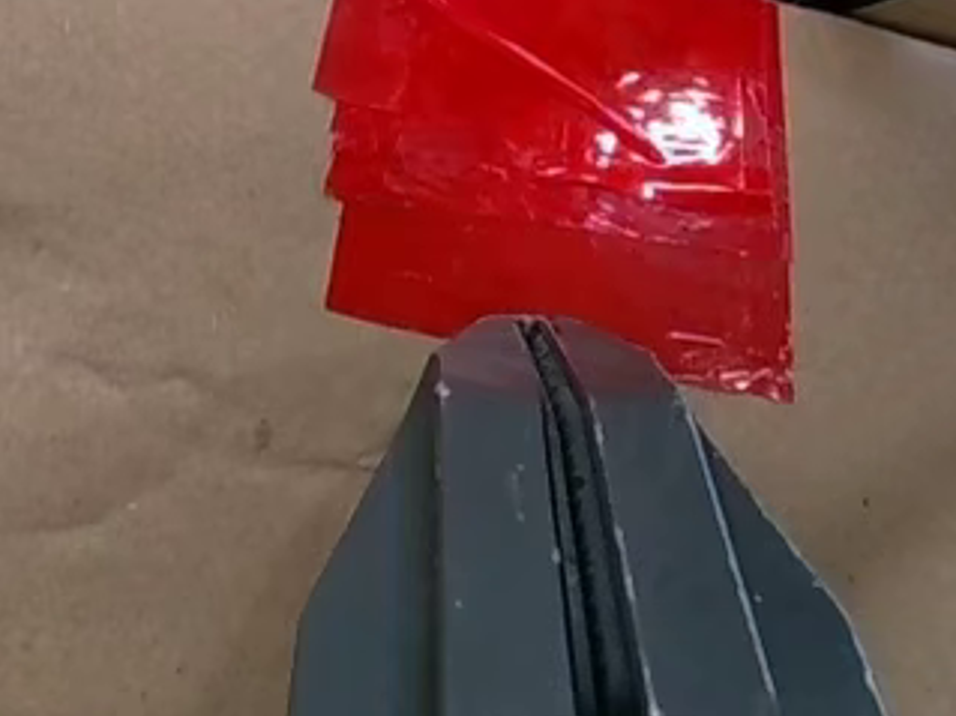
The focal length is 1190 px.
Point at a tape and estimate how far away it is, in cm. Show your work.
Location: (555, 145)
Opposite edges: (317, 78), (787, 170)
Span in the image = √((787 - 317)² + (170 - 78)²) = 479 px
Physical span ≈ 5.0 cm
Distance = focal length × physical span / span in the image = 1190 × 5.0 / 479 = 12.4 cm
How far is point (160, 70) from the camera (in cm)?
11.2
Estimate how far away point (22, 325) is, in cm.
9.8
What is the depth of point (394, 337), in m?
0.105
